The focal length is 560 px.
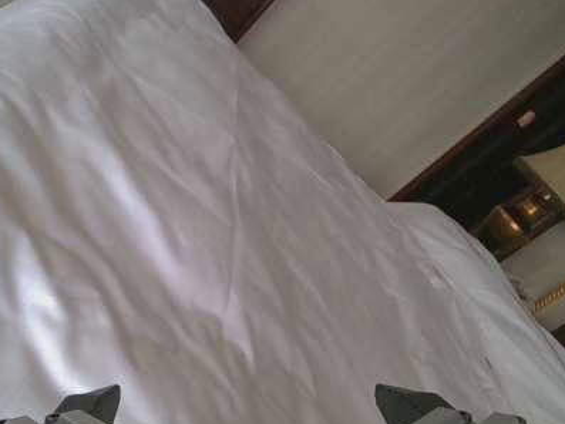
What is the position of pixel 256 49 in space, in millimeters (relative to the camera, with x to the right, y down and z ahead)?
(-160, -954, 3423)

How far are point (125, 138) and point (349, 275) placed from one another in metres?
0.415

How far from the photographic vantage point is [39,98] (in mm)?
482

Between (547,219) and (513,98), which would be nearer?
(547,219)

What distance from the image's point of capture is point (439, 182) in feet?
12.514

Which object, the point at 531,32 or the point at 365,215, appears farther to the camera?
the point at 531,32

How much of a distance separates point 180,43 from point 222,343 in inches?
28.52

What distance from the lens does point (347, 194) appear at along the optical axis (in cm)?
126.7

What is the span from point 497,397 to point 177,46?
86.6 centimetres

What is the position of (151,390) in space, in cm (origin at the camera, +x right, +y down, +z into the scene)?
(-8.0, 10.9, 32.8)

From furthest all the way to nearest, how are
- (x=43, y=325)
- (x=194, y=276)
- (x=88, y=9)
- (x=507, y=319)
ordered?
(x=507, y=319), (x=88, y=9), (x=194, y=276), (x=43, y=325)

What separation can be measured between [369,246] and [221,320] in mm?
651

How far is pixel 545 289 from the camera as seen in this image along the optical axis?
8.447ft

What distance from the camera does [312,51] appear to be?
11.393ft

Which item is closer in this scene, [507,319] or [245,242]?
[245,242]

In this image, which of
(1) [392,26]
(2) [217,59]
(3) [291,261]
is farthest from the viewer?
(1) [392,26]

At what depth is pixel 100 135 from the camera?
0.511 metres

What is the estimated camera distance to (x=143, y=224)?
0.470m

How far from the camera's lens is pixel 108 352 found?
0.326 m

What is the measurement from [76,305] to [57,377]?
0.182ft

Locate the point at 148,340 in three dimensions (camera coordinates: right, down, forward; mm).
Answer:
(-89, 86, 362)

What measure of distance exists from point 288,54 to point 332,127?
53.9 cm

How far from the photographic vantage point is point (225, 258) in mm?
528
